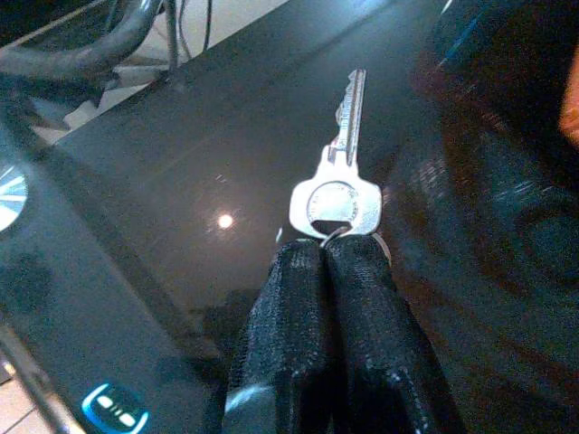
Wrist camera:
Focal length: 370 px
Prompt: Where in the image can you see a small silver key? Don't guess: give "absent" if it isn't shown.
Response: (339, 181)

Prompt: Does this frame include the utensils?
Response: No.

